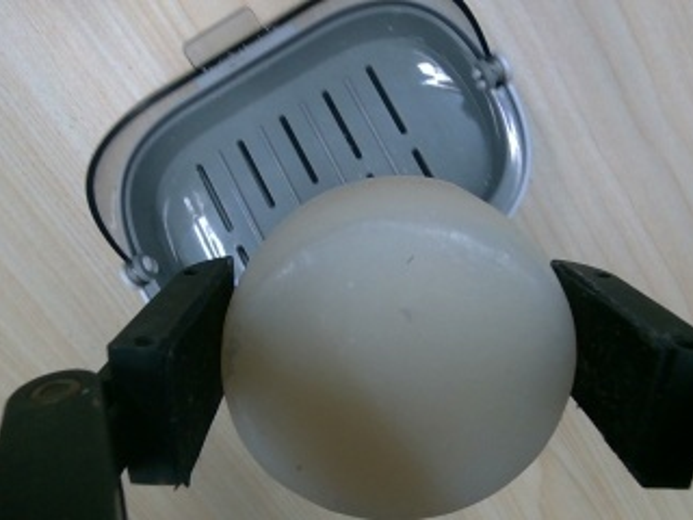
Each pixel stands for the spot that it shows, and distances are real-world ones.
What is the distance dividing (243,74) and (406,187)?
0.123 metres

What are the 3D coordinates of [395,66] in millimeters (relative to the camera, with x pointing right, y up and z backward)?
(18, 72, -175)

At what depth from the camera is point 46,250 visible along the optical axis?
7.68 inches

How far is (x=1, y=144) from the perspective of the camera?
0.608 feet

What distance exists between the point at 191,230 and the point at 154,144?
0.112 feet

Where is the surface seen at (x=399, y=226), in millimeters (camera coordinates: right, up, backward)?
(8, 5, -70)

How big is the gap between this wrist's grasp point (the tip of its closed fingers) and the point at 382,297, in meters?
0.041

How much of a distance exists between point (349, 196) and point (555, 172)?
5.59 inches

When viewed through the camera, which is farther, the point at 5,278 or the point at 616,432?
the point at 5,278

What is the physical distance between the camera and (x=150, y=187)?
0.553 feet

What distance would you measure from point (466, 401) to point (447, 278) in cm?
2.1

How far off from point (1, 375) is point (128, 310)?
68 millimetres

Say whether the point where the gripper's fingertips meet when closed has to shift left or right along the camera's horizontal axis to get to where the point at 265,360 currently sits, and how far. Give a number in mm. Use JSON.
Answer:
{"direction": "left", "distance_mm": 23}

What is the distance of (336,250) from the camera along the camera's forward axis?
0.233 ft

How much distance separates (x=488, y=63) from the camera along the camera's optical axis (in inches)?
6.68

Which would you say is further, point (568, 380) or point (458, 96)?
point (458, 96)

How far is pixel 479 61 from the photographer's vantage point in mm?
169

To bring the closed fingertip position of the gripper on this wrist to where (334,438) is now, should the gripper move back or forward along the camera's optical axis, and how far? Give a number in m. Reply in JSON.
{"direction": "back", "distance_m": 0.035}

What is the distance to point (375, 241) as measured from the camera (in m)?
0.070

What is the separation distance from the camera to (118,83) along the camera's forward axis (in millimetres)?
180

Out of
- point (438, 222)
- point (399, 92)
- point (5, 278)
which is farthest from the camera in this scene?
point (5, 278)

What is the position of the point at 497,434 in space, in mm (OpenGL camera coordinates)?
(25, -29, -77)

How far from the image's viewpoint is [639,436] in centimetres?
7.0

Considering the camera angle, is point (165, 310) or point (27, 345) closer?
point (165, 310)

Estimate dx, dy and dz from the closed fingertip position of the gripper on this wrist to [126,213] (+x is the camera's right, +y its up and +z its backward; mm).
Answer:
(-82, 22, -43)

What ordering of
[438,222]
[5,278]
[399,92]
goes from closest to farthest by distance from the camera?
[438,222], [399,92], [5,278]
